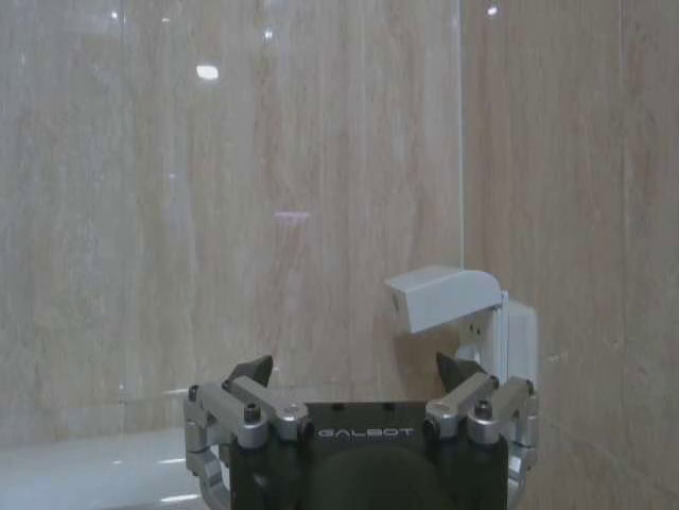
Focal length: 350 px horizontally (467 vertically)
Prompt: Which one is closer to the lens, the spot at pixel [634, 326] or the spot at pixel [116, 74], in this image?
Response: the spot at pixel [634, 326]

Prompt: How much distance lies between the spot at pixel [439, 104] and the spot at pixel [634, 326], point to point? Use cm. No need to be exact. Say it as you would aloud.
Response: twenty-nine centimetres

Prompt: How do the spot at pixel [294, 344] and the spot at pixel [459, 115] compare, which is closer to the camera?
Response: the spot at pixel [294, 344]

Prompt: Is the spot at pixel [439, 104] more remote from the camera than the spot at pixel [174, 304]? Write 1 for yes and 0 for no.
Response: 1

